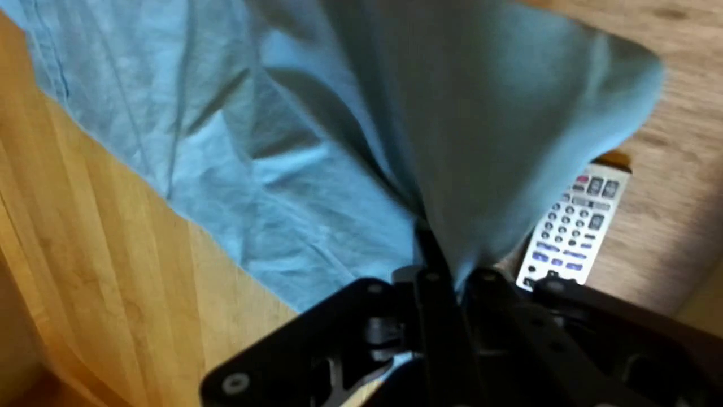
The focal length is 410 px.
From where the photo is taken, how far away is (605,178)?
303 millimetres

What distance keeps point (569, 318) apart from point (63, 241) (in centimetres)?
53.6

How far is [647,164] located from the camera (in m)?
0.296

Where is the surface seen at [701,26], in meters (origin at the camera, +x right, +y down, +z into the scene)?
(0.204, -0.109, 0.251)

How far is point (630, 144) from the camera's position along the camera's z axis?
295 millimetres

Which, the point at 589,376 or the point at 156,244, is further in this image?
the point at 156,244

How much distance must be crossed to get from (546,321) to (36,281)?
2.200 ft

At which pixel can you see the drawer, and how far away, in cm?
(649,232), 31.6 cm

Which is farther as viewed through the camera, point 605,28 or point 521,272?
point 521,272

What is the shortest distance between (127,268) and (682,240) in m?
0.506

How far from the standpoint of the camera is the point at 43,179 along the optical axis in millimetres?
428

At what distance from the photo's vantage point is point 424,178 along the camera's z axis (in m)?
0.155

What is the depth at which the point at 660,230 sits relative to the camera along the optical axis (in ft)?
1.024

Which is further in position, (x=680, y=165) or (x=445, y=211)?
(x=680, y=165)

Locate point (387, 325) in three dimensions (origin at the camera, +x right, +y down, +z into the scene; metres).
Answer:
(0.007, 0.035, 0.120)

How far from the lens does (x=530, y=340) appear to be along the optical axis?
91 mm

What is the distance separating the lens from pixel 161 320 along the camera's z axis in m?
0.463

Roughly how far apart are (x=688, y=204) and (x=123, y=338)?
0.607 m
